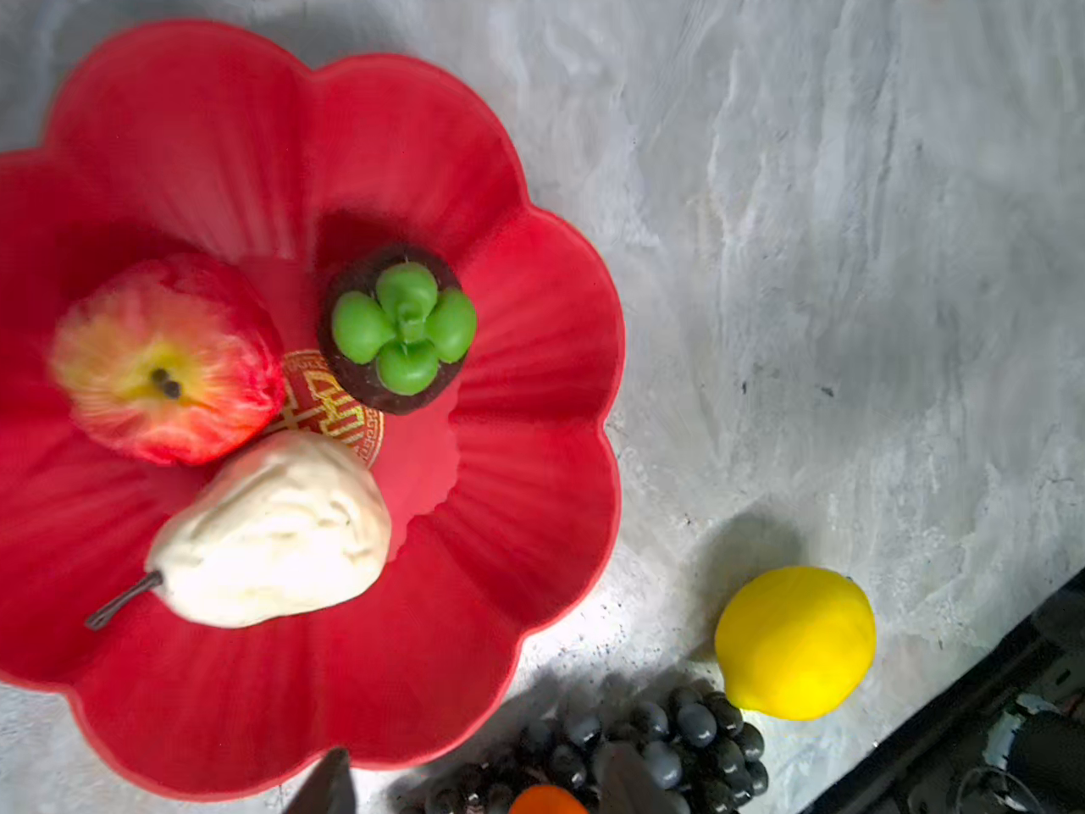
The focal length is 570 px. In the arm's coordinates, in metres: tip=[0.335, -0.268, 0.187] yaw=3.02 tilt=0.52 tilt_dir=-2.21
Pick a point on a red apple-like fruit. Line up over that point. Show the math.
Red apple-like fruit: at (163, 357)
Where the gripper would land: (380, 581)
Error right in the image ≈ -0.066 m
Error up in the image ≈ 0.073 m
Image right, in the arm's axes = (cos(yaw), sin(yaw)) = (cos(3.02), sin(3.02)) = (-0.993, 0.121)
Image up, in the arm's axes = (-sin(yaw), cos(yaw)) = (-0.121, -0.993)
Move = error right × image right + error up × image up = -0.066 × (-0.993, 0.121) + 0.073 × (-0.121, -0.993) = (0.057, -0.080) m
New position = tip + move = (0.335, -0.268) + (0.057, -0.080) = (0.392, -0.348) m
Length of the move = √(0.057² + (-0.080)²) = 0.098 m
Lined up before moving (within 0.02 m)? 0.098 ≥ 0.02, so no
